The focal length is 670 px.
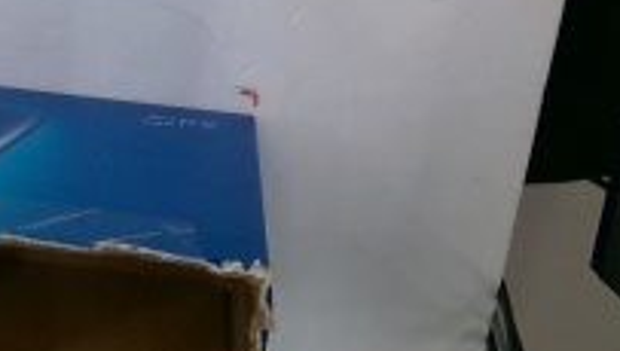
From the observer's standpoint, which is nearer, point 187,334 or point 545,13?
point 187,334

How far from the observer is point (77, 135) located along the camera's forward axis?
0.840 feet

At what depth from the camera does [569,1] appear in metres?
0.407

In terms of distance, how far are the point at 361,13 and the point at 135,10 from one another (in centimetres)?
11.0

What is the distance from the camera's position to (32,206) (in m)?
0.186

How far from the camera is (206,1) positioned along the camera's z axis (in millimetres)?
313

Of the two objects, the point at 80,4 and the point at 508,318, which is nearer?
the point at 80,4

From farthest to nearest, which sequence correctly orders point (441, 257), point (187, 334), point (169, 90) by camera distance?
1. point (441, 257)
2. point (169, 90)
3. point (187, 334)

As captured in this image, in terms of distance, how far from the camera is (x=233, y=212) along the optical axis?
21.1 centimetres

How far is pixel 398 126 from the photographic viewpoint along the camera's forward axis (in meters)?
0.346

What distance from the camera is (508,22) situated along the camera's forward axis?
335 mm

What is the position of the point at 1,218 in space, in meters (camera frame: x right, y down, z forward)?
(-0.086, 0.012, 0.176)

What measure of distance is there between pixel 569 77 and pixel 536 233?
0.654 meters

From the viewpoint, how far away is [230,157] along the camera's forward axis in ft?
0.862

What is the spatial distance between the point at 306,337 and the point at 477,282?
0.324 feet

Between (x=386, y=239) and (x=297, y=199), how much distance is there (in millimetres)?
53

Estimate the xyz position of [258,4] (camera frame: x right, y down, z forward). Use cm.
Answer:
(-2.6, -8.3, 31.6)

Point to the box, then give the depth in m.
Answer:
(35, 166), 0.217 m
